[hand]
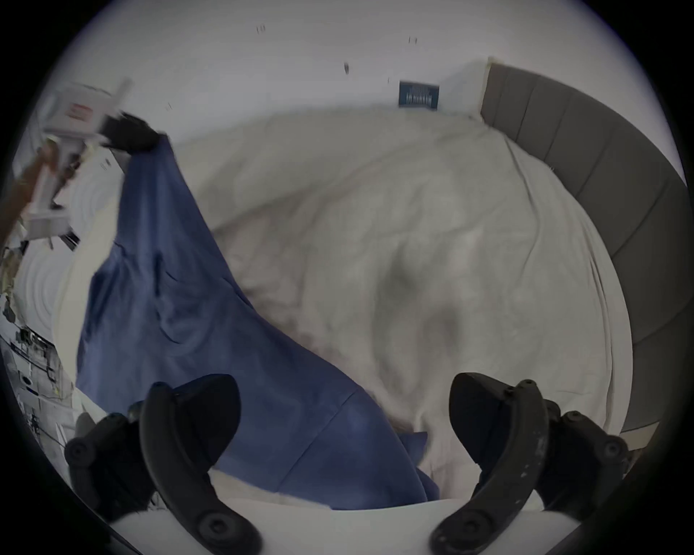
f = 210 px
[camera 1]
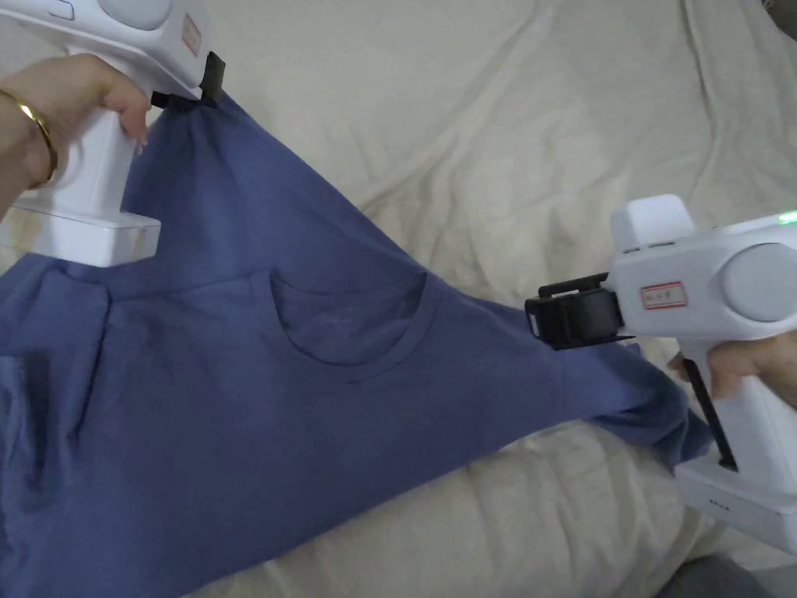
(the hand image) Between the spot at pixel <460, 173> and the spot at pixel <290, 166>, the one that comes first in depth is the spot at pixel <460, 173>.
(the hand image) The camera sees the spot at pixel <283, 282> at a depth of 216 mm.
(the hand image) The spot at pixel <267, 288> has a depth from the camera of 215 mm.
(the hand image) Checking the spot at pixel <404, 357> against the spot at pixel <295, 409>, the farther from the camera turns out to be the spot at pixel <404, 357>.
